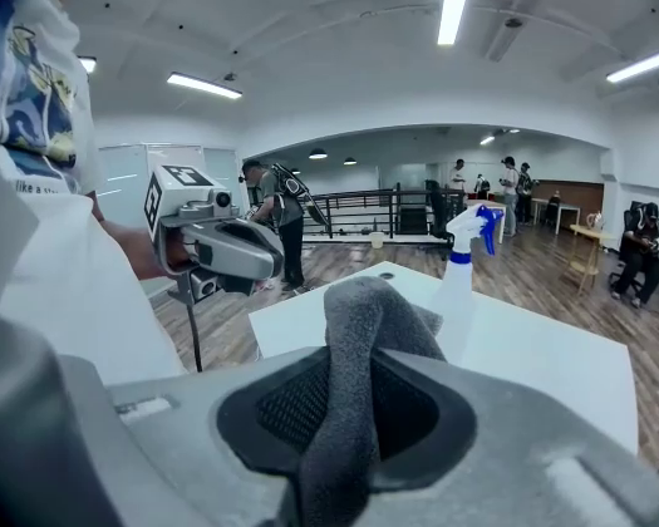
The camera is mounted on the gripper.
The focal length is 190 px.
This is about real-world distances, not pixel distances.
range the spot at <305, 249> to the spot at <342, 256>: 0.97 m
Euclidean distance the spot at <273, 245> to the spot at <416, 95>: 3.73 m
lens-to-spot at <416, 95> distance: 2.27 m
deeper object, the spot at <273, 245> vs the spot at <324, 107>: the spot at <324, 107>
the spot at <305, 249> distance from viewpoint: 3.79 m
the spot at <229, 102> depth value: 3.23 m
